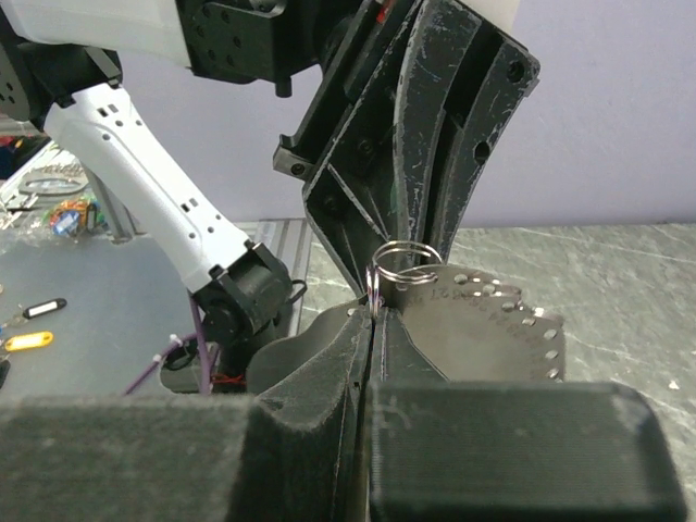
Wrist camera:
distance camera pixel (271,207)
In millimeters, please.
~783 millimeters.
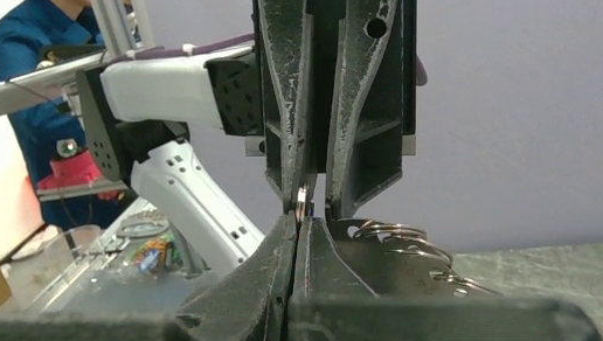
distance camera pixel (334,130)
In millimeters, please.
~169 millimeters.
